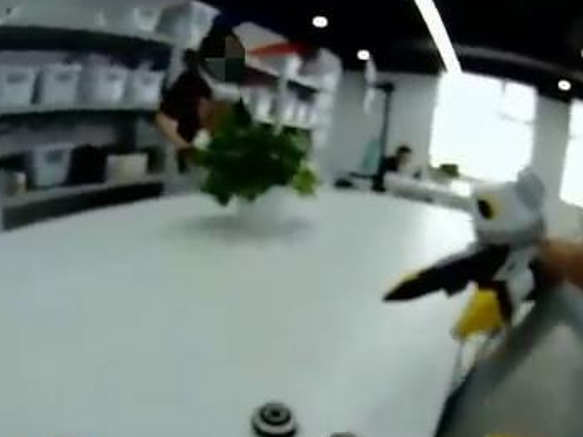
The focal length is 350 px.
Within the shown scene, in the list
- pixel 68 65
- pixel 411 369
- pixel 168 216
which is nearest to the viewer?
pixel 411 369

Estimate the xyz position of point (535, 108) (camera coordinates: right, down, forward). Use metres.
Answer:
(3.494, -1.769, 4.037)

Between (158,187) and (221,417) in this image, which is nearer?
(221,417)

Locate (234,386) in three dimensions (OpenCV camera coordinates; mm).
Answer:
(-62, 182, 348)

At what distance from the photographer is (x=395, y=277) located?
72.3 centimetres

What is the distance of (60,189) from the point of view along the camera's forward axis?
6.153 feet

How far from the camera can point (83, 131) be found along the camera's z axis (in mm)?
2386

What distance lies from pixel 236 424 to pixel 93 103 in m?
2.22

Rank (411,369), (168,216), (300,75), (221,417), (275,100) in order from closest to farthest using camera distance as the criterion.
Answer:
(221,417) → (411,369) → (168,216) → (275,100) → (300,75)

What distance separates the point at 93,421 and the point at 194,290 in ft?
1.07

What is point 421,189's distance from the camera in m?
3.29

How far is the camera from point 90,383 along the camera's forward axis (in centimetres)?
31.3

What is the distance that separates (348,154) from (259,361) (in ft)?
16.75

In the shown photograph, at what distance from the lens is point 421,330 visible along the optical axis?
505mm

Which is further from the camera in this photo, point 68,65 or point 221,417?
point 68,65

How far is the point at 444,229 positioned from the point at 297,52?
353.5 centimetres

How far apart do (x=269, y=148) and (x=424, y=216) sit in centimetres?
88.8

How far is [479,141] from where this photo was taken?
4.53 m

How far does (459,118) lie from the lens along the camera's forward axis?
464.8 cm

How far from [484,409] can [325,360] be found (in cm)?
20.6

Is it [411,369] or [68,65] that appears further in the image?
[68,65]

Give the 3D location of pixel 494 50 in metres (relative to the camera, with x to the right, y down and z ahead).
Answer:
(2.568, -2.284, 3.618)

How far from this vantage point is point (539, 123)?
4.04 metres
